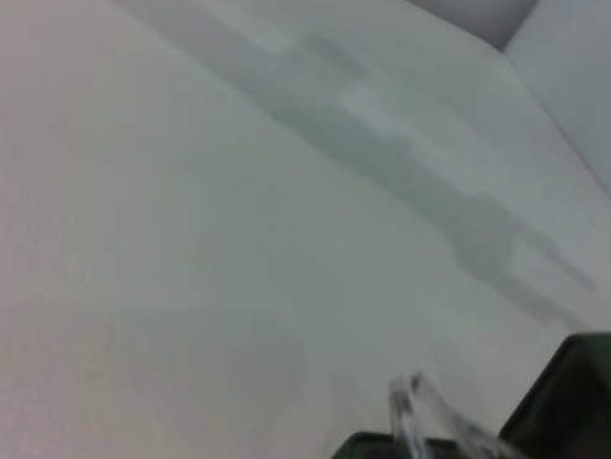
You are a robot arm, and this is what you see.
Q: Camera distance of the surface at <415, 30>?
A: 63.9 cm.
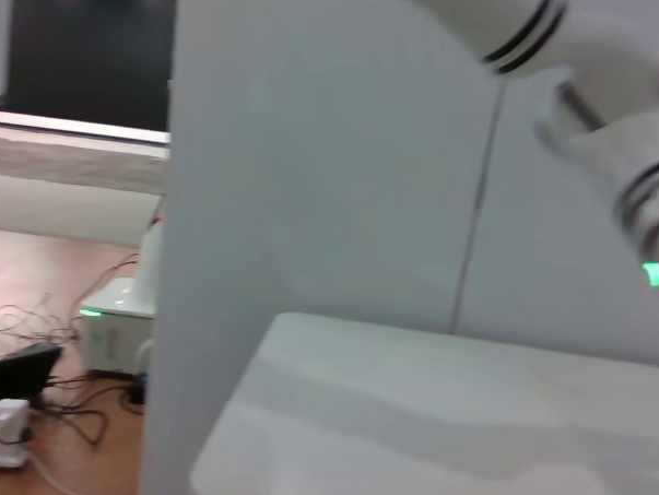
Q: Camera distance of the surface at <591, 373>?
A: 74.0 cm.
